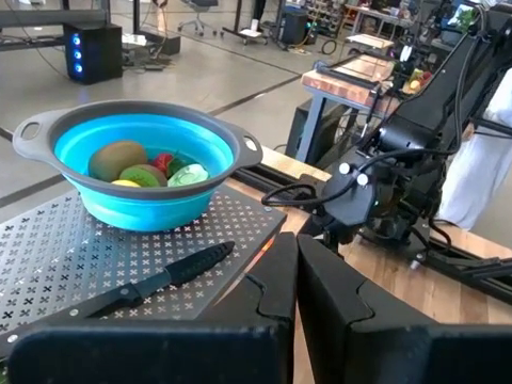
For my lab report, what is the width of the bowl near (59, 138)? It measures about 0.188 m.
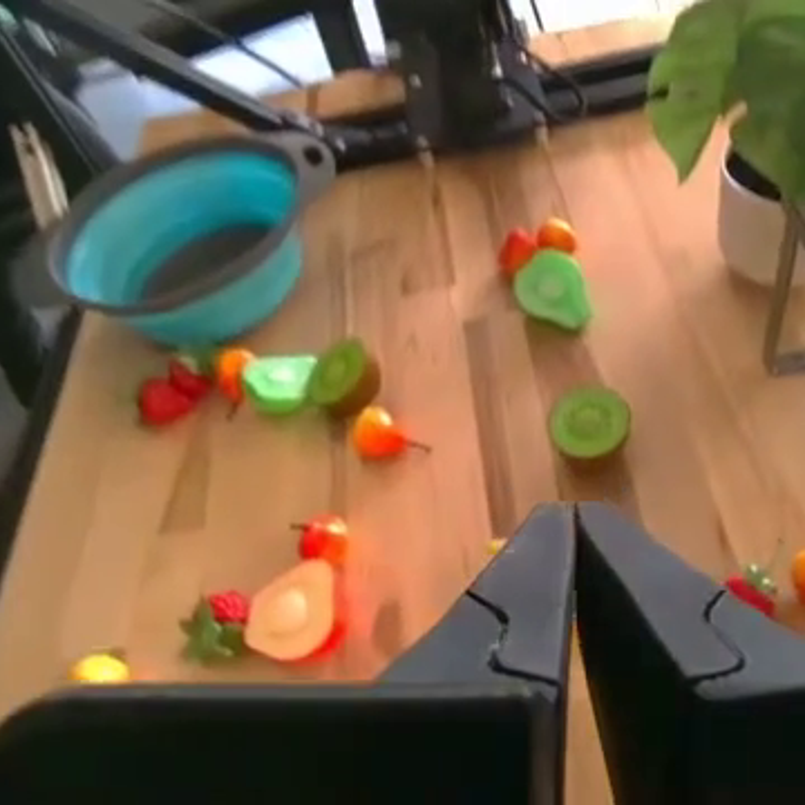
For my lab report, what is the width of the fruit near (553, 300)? It measures about 0.052 m.
